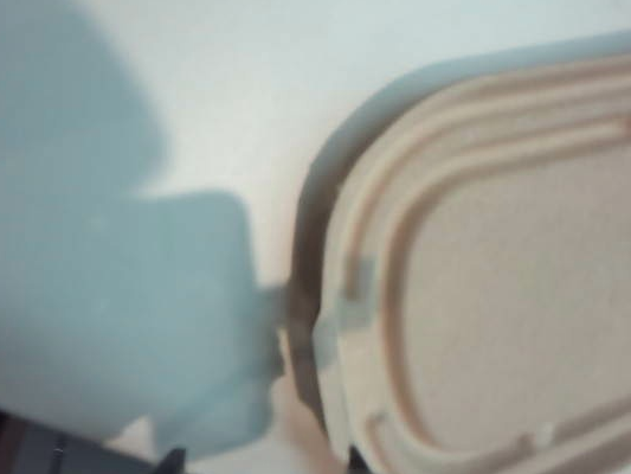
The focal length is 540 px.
What's the camera's distance to pixel (272,81)? [m] A rough figure will do. Answer: Around 0.12 metres.
As seen in the photo, which lies farther from the camera: pixel (115,85) or the lid at (523,298)? Answer: The lid at (523,298) is deeper.
what is distance of pixel (359,168) to the camera
[m] A rough figure will do. Answer: I'd estimate 0.13 metres.
What is the Euclidean distance between pixel (359,168) and the lid at (523,298)? [m] A rough figure will do. Answer: It comes to 0.06 metres.
how far between pixel (214,78) and pixel (462,20)
[m] A rough figure will do. Answer: The distance is about 0.06 metres.
is the camera less than 0.08 metres away from pixel (462,20)
(Y/N) Answer: N
Tell me the distance from the camera to pixel (387,296). [m] A rough figure will do. Answer: Depth: 0.14 metres.
Find the depth of pixel (214,78). [m] A rough figure will do. Answer: The camera is 0.12 metres from pixel (214,78).
